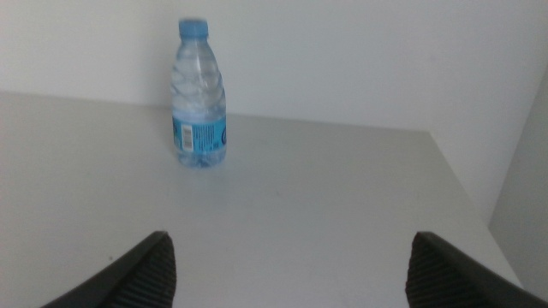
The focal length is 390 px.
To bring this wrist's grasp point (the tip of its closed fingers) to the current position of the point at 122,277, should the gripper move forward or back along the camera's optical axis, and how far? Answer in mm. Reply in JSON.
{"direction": "back", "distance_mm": 32}

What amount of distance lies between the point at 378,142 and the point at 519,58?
229 mm

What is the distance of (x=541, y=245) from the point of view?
55.4 centimetres

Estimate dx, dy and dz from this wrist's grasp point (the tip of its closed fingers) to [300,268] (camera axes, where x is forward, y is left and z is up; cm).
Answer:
(23.0, -1.7, -7.1)

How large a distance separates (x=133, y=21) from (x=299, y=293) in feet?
1.528

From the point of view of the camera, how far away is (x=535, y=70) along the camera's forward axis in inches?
22.19

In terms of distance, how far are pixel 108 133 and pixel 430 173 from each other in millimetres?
448

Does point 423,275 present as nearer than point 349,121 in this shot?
Yes

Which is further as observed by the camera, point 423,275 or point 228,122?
point 228,122

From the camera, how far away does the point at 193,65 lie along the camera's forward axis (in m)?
0.436

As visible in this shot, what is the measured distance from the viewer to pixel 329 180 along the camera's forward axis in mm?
483

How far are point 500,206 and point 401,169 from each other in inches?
10.64

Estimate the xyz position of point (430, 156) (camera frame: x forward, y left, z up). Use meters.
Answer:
(0.557, -0.223, -0.005)

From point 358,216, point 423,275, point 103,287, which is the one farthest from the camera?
point 358,216

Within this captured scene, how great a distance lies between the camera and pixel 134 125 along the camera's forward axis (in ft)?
1.909

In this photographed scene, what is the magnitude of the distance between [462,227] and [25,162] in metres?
0.509

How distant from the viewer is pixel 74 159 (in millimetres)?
484

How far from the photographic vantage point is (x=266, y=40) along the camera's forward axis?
1.886 feet

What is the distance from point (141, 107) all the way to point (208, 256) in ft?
1.212

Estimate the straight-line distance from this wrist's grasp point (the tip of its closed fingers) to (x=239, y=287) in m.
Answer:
0.224

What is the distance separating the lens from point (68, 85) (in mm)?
643

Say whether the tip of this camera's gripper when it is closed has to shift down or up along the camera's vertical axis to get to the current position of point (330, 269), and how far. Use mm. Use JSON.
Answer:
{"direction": "down", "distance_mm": 73}

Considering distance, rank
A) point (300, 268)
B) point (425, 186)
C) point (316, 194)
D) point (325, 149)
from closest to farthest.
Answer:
point (300, 268), point (316, 194), point (425, 186), point (325, 149)

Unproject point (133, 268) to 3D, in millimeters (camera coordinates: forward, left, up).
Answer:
(91, 33, -27)

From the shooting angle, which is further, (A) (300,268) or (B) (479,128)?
(B) (479,128)

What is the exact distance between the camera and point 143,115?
0.612 metres

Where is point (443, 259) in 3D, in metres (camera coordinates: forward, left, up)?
(0.097, -0.042, -0.026)
